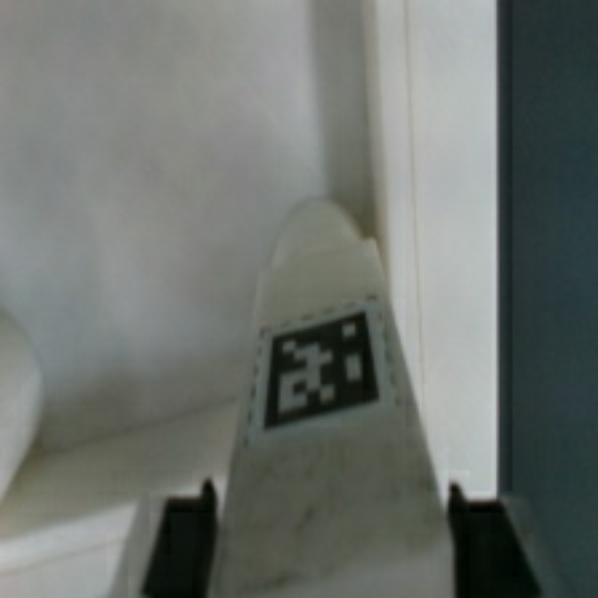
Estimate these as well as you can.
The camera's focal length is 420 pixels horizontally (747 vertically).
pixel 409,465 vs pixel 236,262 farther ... pixel 236,262
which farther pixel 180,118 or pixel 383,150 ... pixel 180,118
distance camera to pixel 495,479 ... 12.7 cm
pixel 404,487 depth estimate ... 6.1 cm
